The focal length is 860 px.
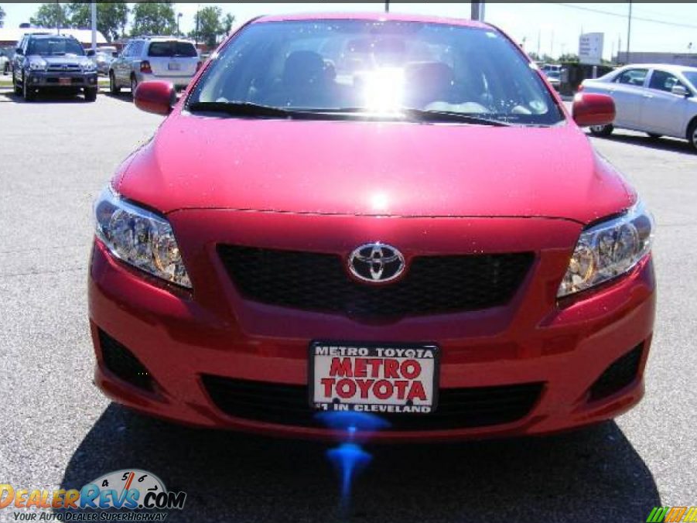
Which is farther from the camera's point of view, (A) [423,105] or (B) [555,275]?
(A) [423,105]

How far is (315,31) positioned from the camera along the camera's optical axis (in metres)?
4.21

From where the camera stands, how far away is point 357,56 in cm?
398

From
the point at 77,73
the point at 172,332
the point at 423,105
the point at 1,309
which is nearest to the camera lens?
the point at 172,332

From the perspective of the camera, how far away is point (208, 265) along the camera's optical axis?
247 cm

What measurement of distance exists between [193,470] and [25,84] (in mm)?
20612

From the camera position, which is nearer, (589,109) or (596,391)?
(596,391)

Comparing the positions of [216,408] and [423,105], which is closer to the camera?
[216,408]

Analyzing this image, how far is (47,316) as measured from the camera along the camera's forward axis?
443cm

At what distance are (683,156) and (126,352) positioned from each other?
12.5 meters

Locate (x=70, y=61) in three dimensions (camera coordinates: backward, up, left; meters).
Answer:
(-21.68, 5.03, 7.00)

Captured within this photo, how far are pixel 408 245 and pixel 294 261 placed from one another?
328mm

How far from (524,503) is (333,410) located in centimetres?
73

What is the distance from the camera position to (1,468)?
281 centimetres

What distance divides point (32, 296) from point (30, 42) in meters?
19.8

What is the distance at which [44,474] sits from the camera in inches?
110

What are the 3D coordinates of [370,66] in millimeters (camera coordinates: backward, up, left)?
(-3917, 886, -99)

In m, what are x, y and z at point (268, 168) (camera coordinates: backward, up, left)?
(-2.79, 0.30, 0.26)

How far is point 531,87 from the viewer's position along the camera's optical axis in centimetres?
388

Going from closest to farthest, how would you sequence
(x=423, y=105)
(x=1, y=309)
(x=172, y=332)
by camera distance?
(x=172, y=332) < (x=423, y=105) < (x=1, y=309)

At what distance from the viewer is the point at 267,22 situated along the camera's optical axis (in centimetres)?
437

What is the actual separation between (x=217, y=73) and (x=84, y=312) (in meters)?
1.48

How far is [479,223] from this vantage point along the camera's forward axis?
2488mm
